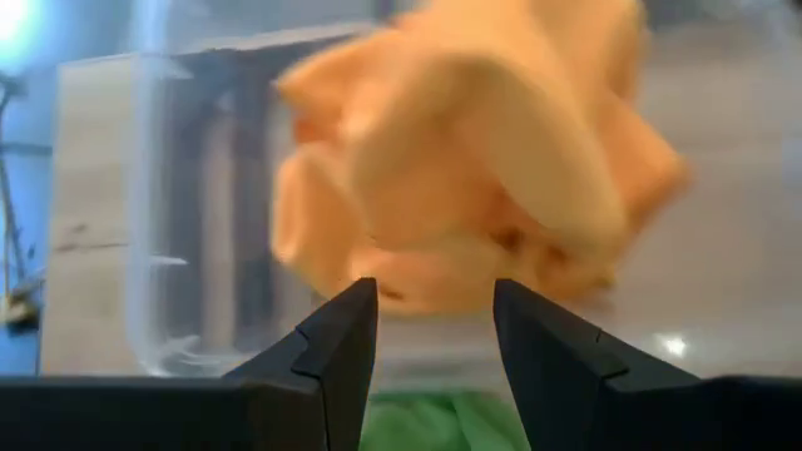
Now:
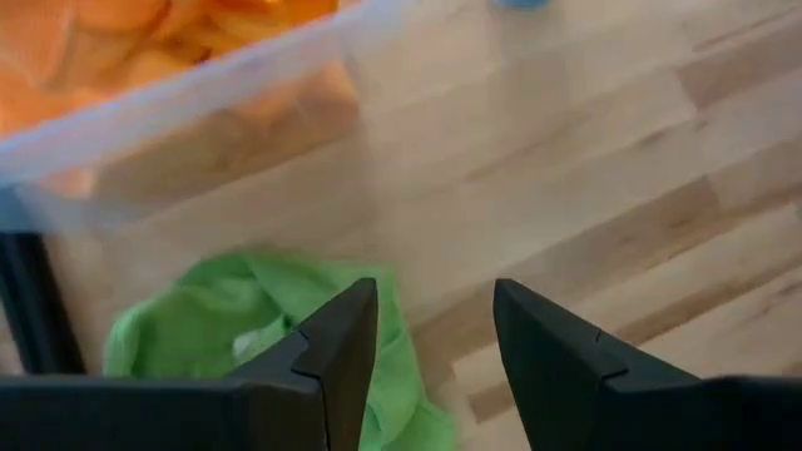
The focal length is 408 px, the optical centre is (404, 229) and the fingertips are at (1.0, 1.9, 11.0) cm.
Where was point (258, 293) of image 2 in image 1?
[456, 430]
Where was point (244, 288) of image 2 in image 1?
[444, 420]
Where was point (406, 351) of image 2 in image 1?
out of view
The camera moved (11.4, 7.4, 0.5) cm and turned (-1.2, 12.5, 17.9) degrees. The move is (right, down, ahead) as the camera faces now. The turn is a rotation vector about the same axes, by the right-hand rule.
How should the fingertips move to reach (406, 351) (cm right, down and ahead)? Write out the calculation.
Match in image 1: out of view, so can't triangulate
Estimated depth ~ 25.0 cm
Right of the camera = (x - centre x) * depth / focal length = (406 - 404) * 25.0 / 408 = 0.1 cm
Down from the camera = (y - centre y) * depth / focal length = (351 - 229) * 25.0 / 408 = 7.5 cm
From the fingertips = (right, down, depth) - fingertips = (0.1, 7.5, 25.0) - (1.0, 1.9, 11.0) = (-0.9, 5.6, 14.0) cm
If I closed now, would that point be between the fingertips? no
